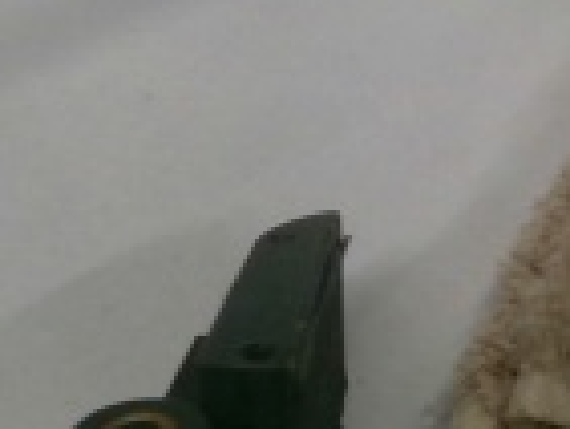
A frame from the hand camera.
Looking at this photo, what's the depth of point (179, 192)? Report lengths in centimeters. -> 12.5 centimeters
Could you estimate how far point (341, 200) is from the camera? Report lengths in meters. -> 0.127 meters
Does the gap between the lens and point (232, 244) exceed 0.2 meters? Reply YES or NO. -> NO
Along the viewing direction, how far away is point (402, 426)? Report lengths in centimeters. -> 11.2 centimeters
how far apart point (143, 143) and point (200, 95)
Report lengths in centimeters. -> 1.2 centimeters
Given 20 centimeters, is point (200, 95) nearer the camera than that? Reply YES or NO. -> YES
